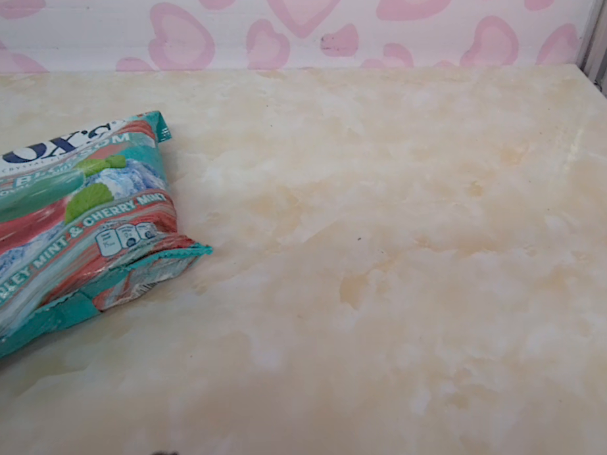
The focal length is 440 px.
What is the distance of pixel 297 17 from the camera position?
41.7cm

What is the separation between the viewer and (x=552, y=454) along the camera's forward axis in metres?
0.17

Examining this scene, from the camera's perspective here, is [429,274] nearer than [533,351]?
No

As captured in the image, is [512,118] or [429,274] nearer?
[429,274]

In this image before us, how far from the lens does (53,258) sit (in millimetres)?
219

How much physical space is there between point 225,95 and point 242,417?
0.859 feet

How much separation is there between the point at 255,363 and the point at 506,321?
0.12 meters

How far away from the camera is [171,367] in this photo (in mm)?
215

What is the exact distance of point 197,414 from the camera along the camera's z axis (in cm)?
19.9

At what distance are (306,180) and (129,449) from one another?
169 mm

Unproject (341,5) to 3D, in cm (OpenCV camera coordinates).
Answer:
(3.8, -19.1, 40.7)

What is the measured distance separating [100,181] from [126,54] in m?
0.25

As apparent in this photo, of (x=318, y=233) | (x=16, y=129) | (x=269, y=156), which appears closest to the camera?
(x=318, y=233)

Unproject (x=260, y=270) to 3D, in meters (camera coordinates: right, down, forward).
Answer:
(-0.021, 0.022, 0.249)

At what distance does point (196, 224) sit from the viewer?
27.8 cm

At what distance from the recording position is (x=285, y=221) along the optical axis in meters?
0.27

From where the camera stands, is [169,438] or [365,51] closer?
[169,438]

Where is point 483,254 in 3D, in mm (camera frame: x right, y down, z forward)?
(104, 15, 240)

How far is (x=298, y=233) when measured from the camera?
0.27m

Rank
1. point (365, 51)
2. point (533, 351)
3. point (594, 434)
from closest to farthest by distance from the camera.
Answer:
point (594, 434) → point (533, 351) → point (365, 51)

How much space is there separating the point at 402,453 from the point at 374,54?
360 millimetres

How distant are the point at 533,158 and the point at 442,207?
0.295 feet

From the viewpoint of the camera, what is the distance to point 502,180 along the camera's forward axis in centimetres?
28.4
